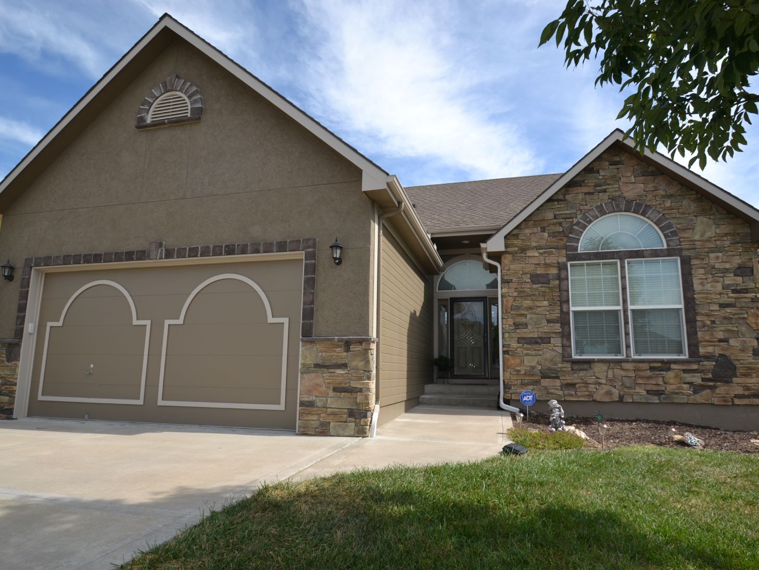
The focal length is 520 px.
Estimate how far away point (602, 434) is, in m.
6.51
